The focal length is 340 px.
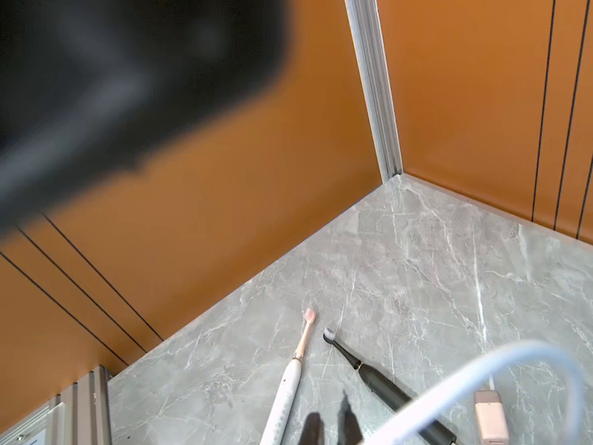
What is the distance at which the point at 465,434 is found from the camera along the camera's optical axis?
1.138 feet

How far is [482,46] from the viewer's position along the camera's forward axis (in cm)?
48.7

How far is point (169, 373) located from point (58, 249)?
0.251 m

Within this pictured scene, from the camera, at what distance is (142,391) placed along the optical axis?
0.570m

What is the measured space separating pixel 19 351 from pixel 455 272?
0.715 m

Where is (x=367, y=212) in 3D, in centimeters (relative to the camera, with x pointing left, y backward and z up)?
(-15.8, -71.4, 2.0)

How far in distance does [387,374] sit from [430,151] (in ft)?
1.487

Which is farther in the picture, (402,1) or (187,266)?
(187,266)

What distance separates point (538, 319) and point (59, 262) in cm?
71.1

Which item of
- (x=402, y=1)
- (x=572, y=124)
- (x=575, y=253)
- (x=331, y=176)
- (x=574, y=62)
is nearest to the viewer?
(x=574, y=62)

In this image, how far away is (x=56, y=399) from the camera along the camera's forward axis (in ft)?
2.051

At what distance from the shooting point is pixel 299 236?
2.507ft

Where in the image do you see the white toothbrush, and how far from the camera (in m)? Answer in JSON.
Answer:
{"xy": [280, 418], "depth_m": 0.426}

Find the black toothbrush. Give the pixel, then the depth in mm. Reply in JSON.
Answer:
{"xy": [386, 392], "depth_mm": 394}

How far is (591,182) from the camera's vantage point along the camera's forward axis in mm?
441

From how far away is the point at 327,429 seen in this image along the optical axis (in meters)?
0.410

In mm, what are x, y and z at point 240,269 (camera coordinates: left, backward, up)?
(113, -722, -93)

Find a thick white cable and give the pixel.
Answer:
[459, 377]

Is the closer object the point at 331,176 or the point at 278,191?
the point at 278,191

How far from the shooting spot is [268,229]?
28.31 inches
